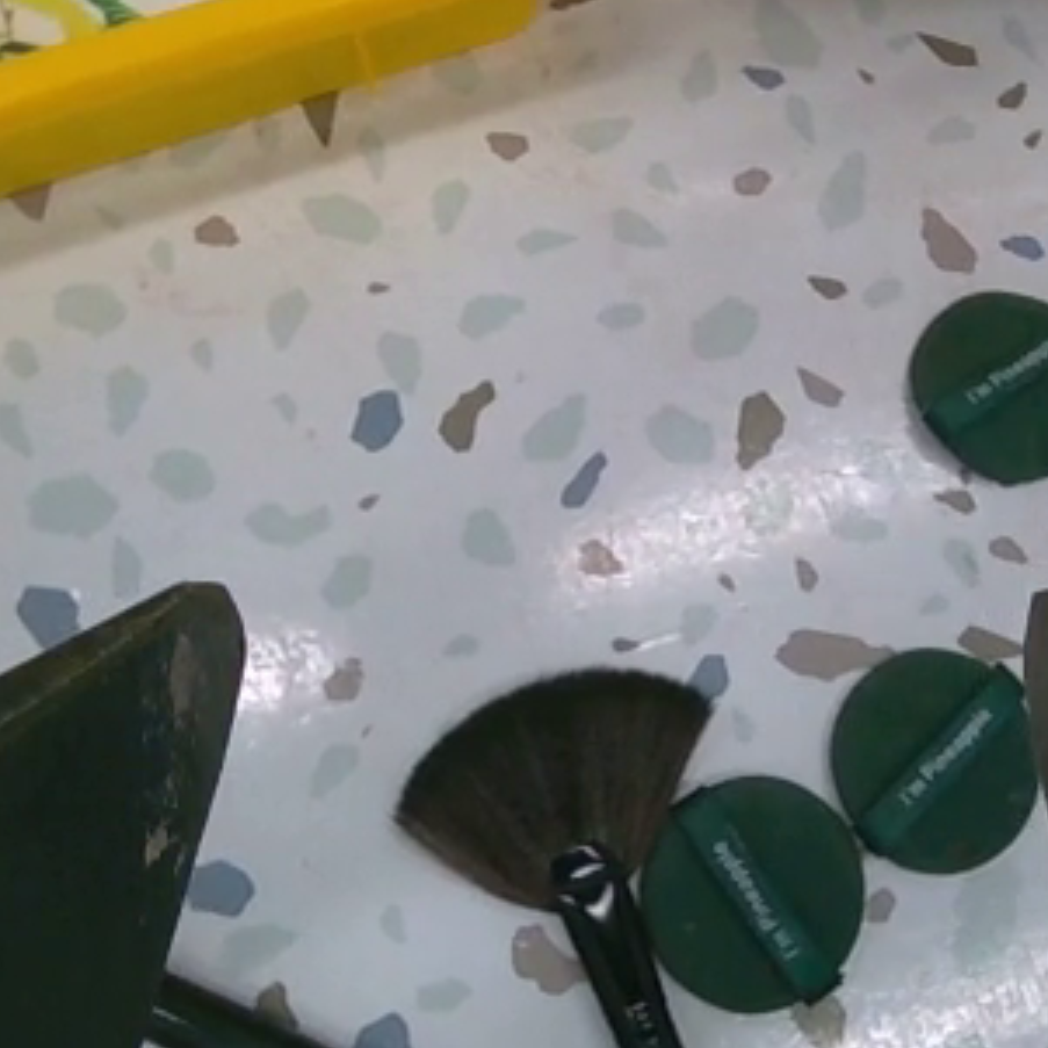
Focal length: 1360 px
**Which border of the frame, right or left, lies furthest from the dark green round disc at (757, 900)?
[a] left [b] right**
[a]

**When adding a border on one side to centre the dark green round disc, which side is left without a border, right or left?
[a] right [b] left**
[b]

